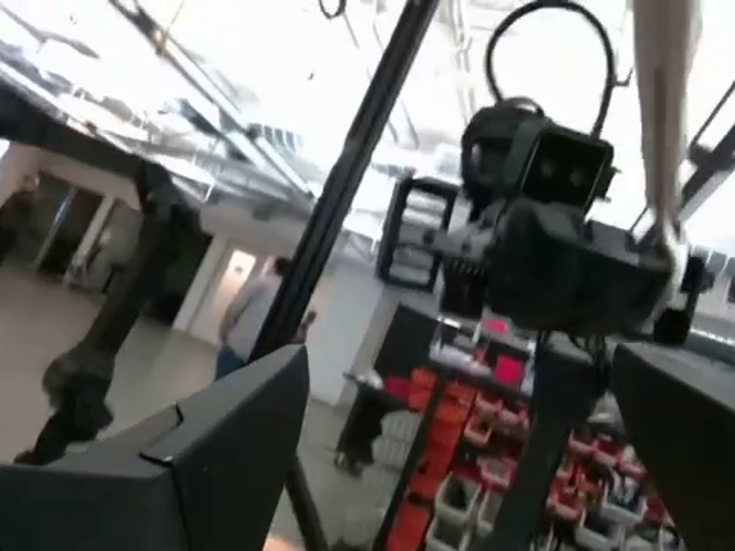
Of point (91,400) and point (35,52), the one nearer the lens is point (91,400).
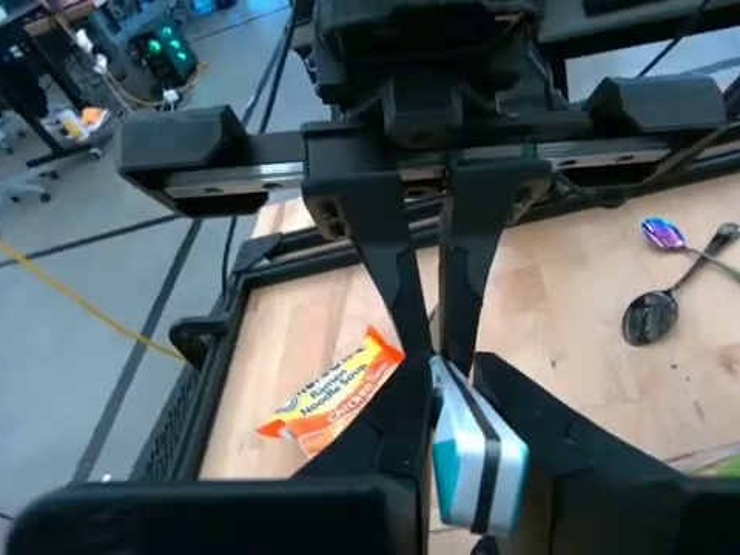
Of point (551,500) and point (14,102), the one nearer the lens is point (551,500).
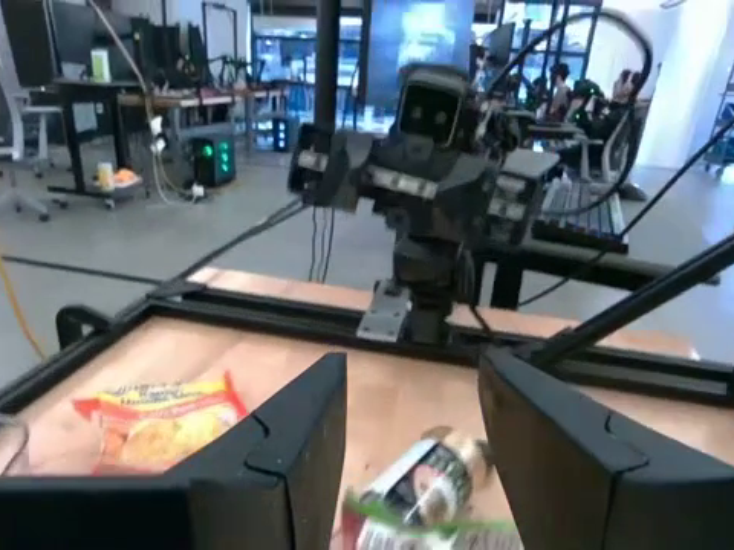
Of point (159,236) and point (413,309), the one nearer the lens is point (413,309).
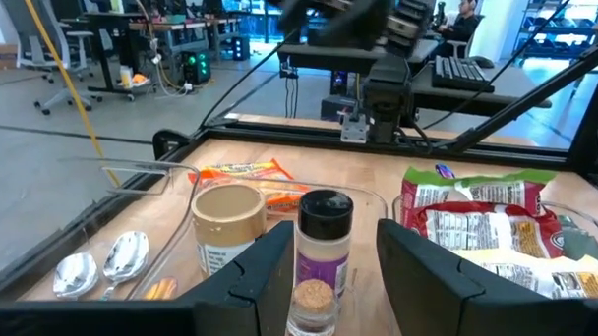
Of point (395,38) and point (84,144), the one nearer the lens is point (395,38).
